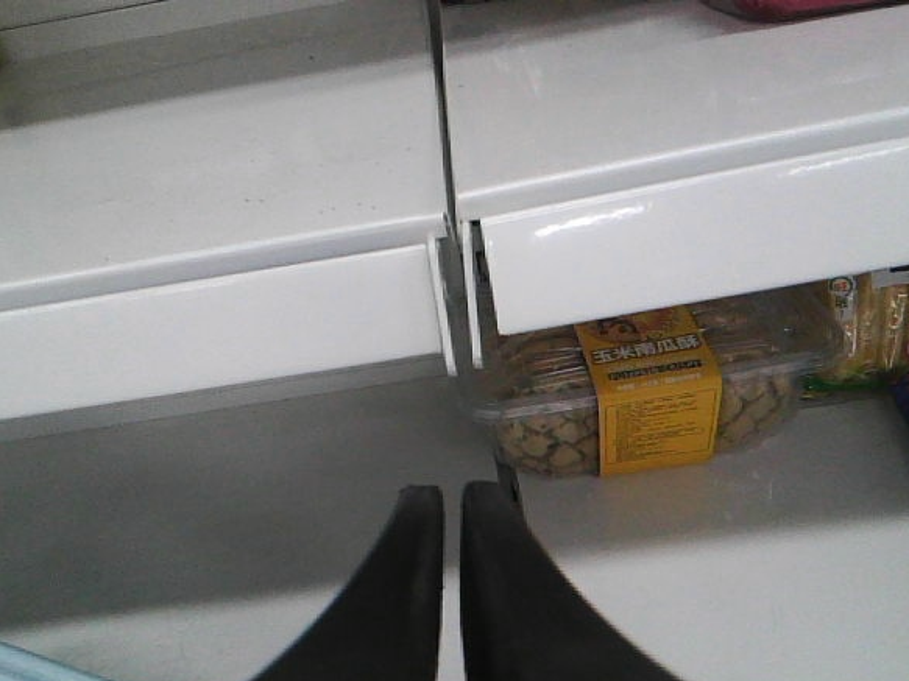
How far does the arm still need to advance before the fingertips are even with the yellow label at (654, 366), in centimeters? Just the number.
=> 32.8
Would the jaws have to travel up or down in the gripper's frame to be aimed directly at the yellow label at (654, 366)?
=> down
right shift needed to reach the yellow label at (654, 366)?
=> Yes
